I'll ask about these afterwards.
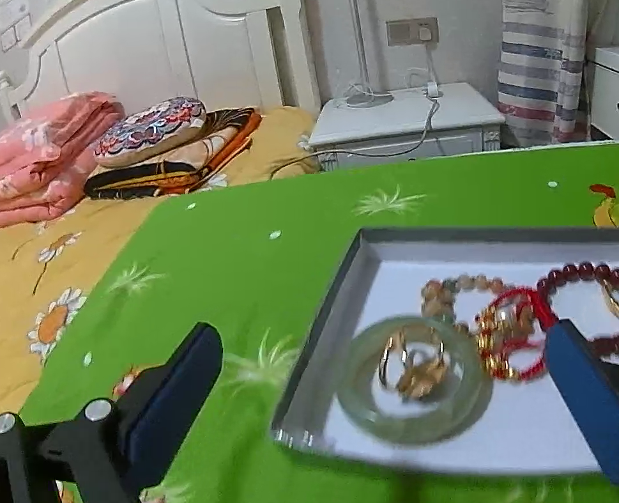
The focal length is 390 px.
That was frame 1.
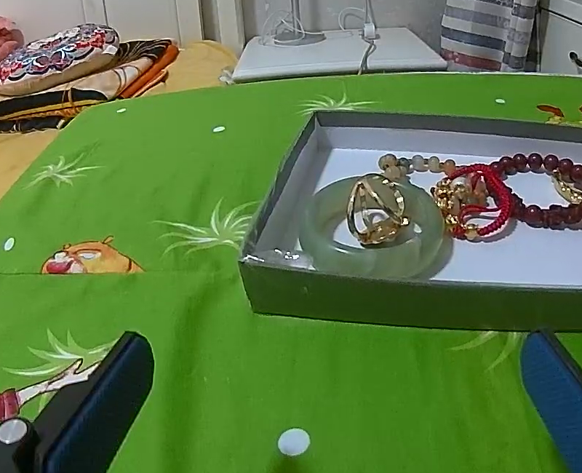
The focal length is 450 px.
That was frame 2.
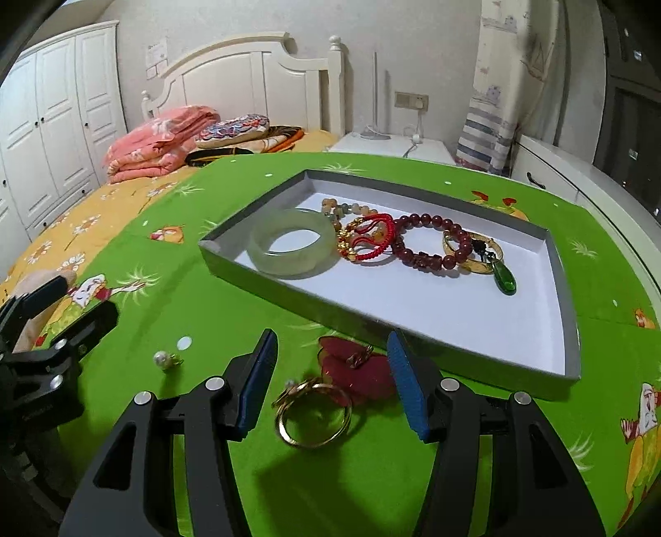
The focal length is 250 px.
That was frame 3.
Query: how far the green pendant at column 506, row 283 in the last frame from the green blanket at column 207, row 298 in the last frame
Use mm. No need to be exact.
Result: 246 millimeters
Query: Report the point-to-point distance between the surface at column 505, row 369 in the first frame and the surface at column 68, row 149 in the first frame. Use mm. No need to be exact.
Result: 1364 millimeters
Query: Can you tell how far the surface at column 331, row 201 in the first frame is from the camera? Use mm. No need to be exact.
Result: 398 millimeters
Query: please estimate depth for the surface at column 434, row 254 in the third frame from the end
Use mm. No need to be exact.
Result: 278 millimeters
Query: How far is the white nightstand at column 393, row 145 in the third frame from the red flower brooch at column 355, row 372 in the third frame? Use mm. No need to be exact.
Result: 1135 millimeters
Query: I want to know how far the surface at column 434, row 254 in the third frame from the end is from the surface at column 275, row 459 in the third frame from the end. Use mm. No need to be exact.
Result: 179 millimeters
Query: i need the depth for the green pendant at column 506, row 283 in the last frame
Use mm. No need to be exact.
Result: 174 millimeters
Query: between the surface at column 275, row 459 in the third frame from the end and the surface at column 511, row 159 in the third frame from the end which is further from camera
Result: the surface at column 511, row 159 in the third frame from the end
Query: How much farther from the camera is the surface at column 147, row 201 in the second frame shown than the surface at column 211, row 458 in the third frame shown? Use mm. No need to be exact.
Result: 265 millimeters
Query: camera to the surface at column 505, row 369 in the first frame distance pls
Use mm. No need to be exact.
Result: 190 millimeters
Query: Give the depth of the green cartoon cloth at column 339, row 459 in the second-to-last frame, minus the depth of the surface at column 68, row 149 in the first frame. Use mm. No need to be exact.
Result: -958 millimeters
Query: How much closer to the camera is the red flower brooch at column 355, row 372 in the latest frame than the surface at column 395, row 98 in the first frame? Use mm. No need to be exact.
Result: 1060 millimeters
